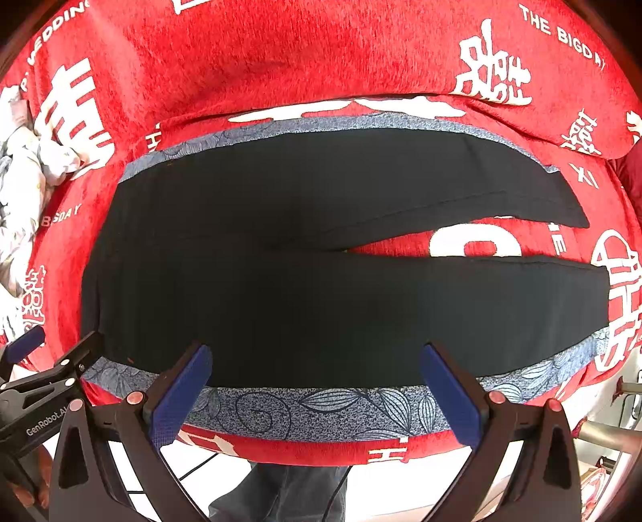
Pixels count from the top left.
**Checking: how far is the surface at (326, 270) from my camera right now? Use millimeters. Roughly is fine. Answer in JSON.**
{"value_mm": 212}

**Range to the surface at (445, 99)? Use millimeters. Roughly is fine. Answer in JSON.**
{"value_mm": 274}

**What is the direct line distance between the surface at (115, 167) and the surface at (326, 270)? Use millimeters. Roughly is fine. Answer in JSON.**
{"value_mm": 504}

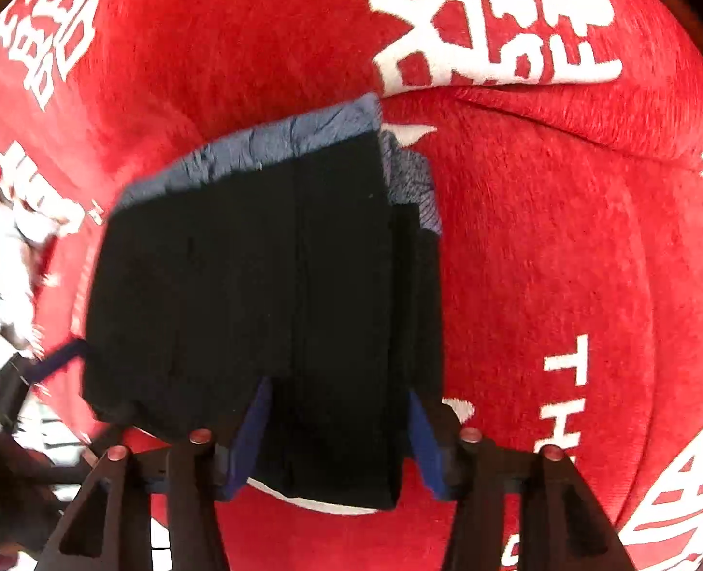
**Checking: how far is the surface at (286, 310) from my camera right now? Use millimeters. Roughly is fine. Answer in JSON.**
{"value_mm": 147}

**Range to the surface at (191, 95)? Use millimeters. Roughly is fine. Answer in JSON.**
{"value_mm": 195}

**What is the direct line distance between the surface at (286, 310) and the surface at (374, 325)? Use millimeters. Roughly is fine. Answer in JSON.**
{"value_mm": 45}

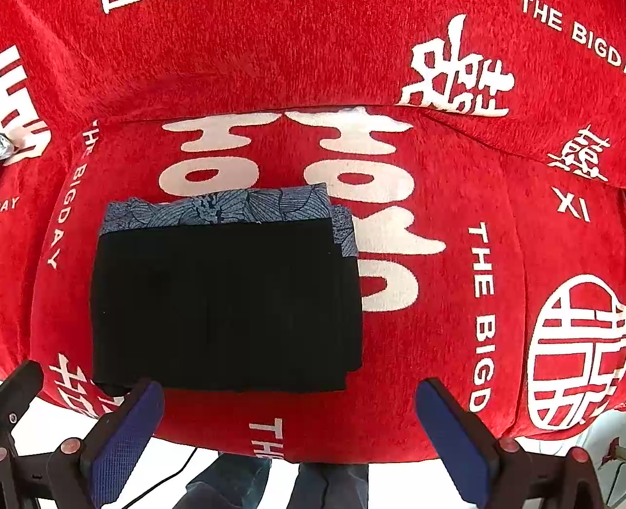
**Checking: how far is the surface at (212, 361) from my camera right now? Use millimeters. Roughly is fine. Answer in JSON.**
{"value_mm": 242}

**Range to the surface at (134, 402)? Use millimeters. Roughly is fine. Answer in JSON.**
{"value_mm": 77}

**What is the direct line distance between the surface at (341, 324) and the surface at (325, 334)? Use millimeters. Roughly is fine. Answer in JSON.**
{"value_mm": 17}

